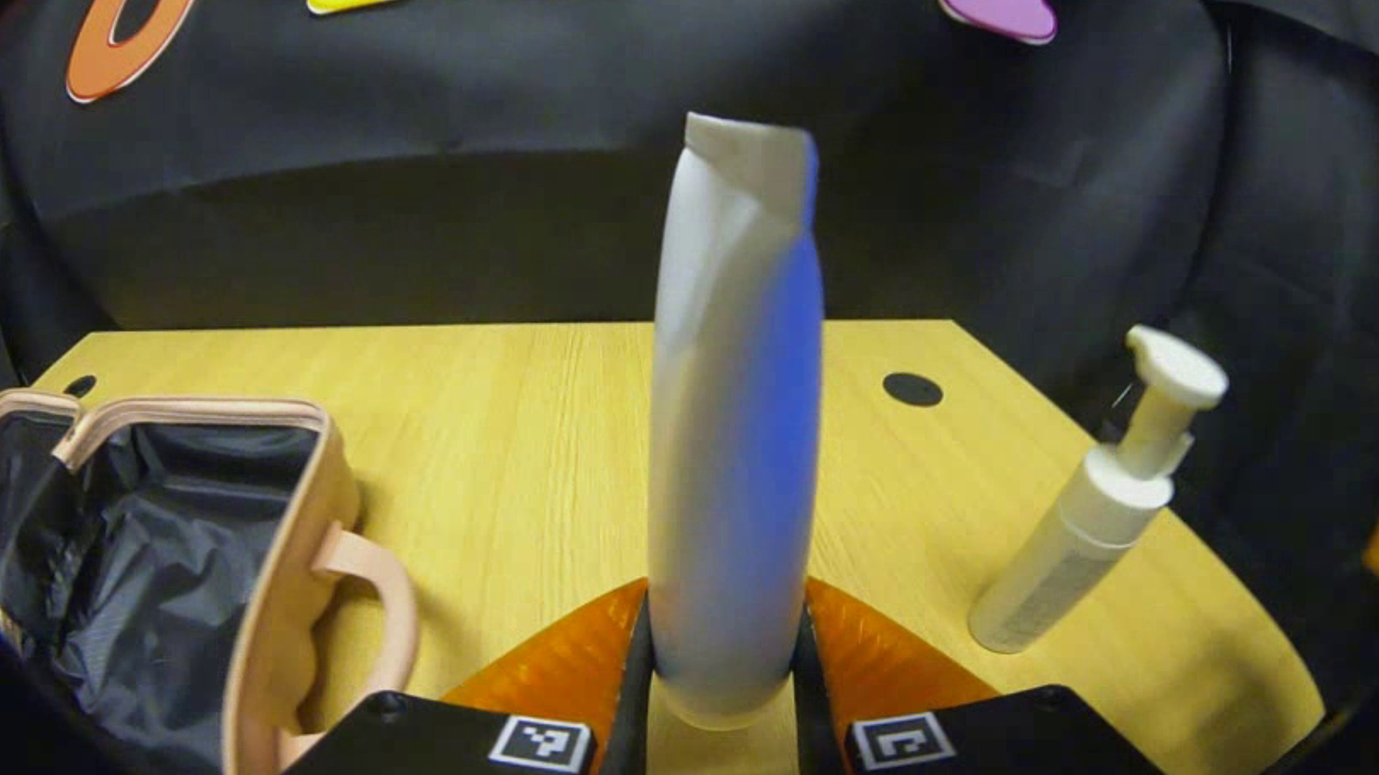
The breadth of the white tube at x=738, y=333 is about 1.1 inches.
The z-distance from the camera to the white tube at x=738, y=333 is 3.2 inches.
